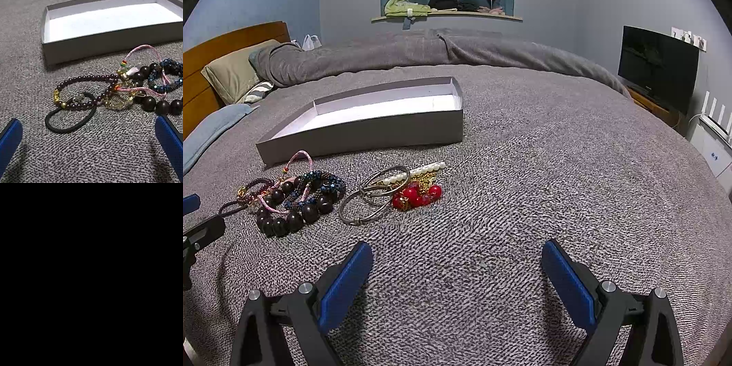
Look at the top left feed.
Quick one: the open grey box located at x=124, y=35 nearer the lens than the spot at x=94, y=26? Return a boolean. True
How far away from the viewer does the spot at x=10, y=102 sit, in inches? About 6.9 in
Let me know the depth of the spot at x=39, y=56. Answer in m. About 0.247 m
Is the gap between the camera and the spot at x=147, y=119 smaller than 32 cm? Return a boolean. True
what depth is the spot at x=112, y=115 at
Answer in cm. About 15.5 cm
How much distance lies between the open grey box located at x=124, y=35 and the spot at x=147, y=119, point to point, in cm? About 12.2 cm
